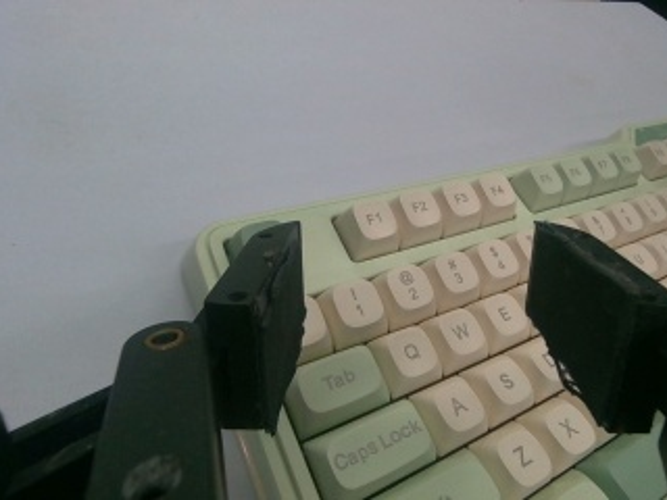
Prompt: For this image, determine the depth of the keyboard @ (451,203).
1. 0.16 m 2. 0.08 m
Response: 1.

Prompt: Compute the depth of point (503,367) in camera coordinates.
1. 0.36 m 2. 0.59 m 3. 0.13 m 4. 0.22 m
Response: 3.

Prompt: Say the depth of point (84,221).
1. 0.09 m 2. 0.18 m 3. 0.05 m 4. 0.02 m
Response: 2.

Prompt: How far away does point (78,40) sit from the point where this was shot?
1. 0.16 m 2. 0.40 m 3. 0.10 m 4. 0.25 m
Response: 4.

Prompt: How far does point (109,246) lie from the point of view of this shot?
1. 0.26 m 2. 0.17 m
Response: 2.

Prompt: Seen from the camera, which is farther off, point (267,203) or point (84,326)?
1. point (267,203) 2. point (84,326)
Response: 1.

Prompt: Could you estimate how far point (136,130) is from the camera?
1. 0.22 m 2. 0.35 m
Response: 1.

